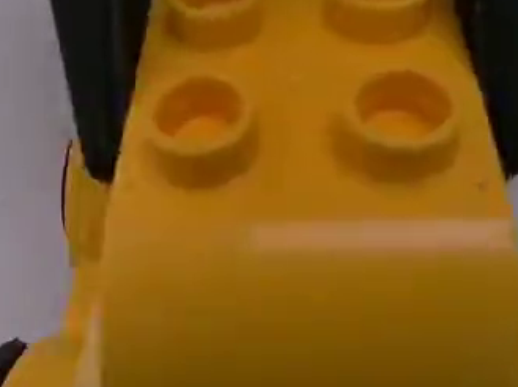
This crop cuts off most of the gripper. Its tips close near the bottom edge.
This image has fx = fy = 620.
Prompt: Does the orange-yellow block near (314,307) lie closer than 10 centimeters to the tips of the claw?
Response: yes

